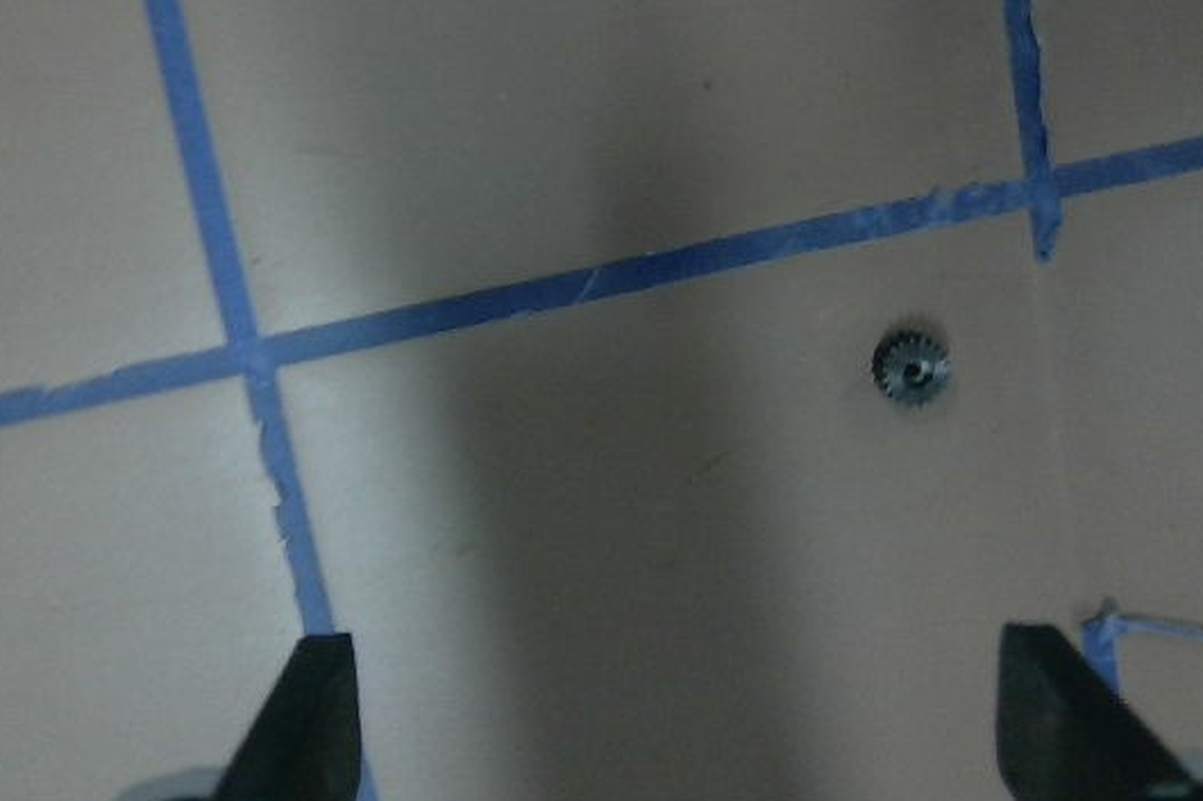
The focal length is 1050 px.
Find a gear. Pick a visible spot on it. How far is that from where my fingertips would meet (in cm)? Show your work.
Where the fingertips would meet: pixel (671, 651), depth: about 16.0 cm
Gear: pixel (909, 361), depth: about 32.1 cm
Ahead = object depth - fingertip depth = 32.1 - 16.0 = 16.1 cm
Right of the fingertips: about 8.5 cm
Down from the fingertips: about -3.1 cm
Straight-line distance = sqrt(ahead^2 + right^2 + down^2) = sqrt(16.1^2 + 8.5^2 + (-3.1)^2) = 18.5 cm
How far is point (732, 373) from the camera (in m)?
0.323
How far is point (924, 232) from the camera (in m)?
0.318
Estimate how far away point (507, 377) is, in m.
0.322
